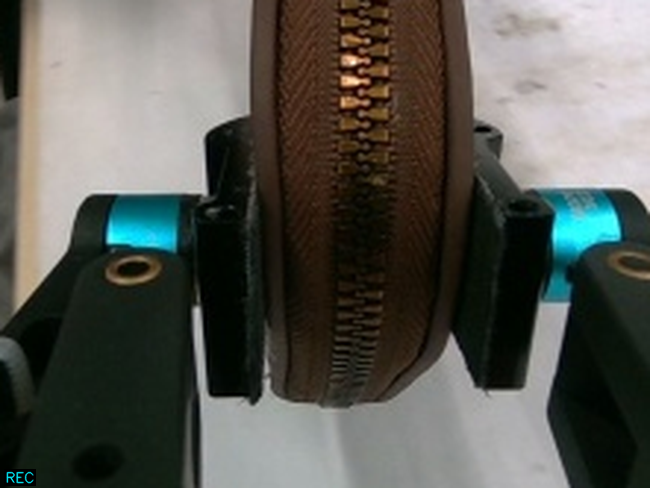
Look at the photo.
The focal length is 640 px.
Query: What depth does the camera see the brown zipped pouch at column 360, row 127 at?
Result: 3.3 inches, roughly.
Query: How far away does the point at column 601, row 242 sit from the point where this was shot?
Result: It's about 3.2 inches away.
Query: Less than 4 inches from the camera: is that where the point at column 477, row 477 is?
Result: No
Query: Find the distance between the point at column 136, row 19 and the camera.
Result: Approximately 10.2 inches.
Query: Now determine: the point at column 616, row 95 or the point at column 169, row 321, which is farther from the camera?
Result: Probably the point at column 616, row 95.
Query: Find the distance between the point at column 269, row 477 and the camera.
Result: I'd say 5.8 inches.
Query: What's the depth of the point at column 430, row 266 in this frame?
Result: About 3.7 inches from the camera.
